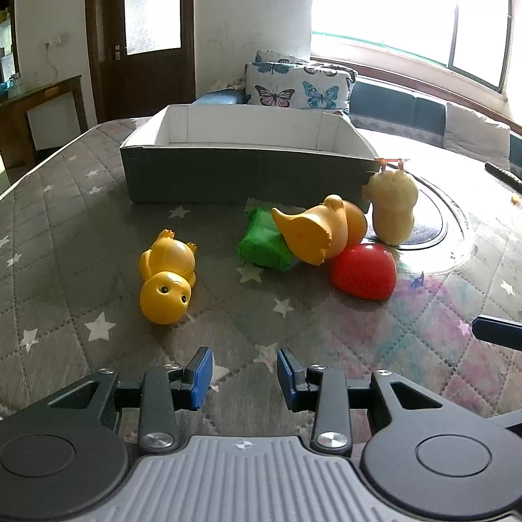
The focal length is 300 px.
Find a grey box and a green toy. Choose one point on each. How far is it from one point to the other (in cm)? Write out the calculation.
Grey box: pixel (243, 177), depth ≈ 29.4 cm
Green toy: pixel (264, 245), depth ≈ 23.2 cm
Difference across the image ≈ 8.1 cm
Depth difference = 29.4 - 23.2 = 6.2 cm
Distance = sqrt(difference across the image^2 + depth difference^2) = sqrt(8.1^2 + 6.2^2) = 10.2 cm
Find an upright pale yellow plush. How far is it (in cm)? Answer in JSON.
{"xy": [394, 209], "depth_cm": 25.6}
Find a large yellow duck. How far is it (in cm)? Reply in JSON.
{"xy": [318, 235], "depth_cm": 21.3}
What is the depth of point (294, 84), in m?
1.401
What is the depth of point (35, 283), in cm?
23.4
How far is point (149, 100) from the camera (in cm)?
201.3
